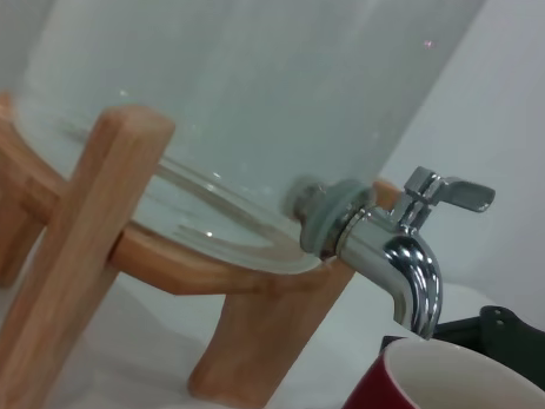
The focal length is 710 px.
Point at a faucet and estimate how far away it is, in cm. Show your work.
Location: (379, 241)
Edges: (295, 190), (431, 251)
Size in the image = sqrt((431 - 295)**2 + (251 - 190)**2) = 149 px
Actual size ~ 5.1 cm
Depth = focal length * actual size / size in the image = 710 * 5.1 / 149 = 24.3 cm
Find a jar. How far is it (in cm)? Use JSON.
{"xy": [290, 66], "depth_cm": 23.6}
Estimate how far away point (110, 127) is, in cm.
19.2
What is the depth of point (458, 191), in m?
0.26
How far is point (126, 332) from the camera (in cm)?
38.5
